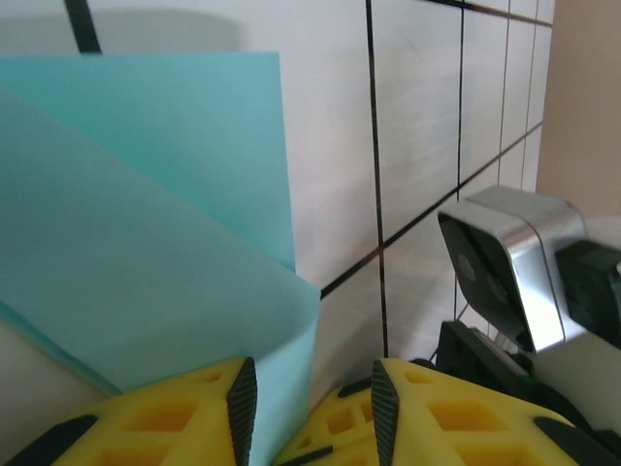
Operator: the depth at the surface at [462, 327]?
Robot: About 0.166 metres.
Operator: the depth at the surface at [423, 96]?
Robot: About 0.179 metres.
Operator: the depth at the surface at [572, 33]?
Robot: About 0.447 metres.
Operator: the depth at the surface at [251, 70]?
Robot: About 0.097 metres.
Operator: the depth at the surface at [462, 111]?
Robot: About 0.225 metres.
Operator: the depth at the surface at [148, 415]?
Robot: About 0.070 metres.
